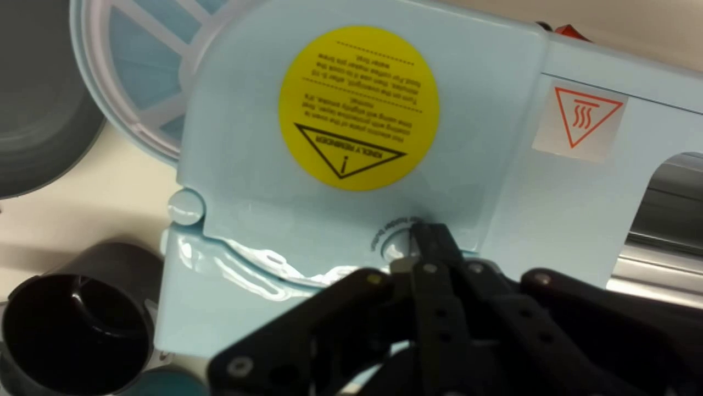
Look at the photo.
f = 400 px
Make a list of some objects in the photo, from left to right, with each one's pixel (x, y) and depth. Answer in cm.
1. dark gray bowl: [49, 119], 35.2 cm
2. black mug: [84, 326], 39.5 cm
3. light blue breakfast machine: [316, 133], 16.0 cm

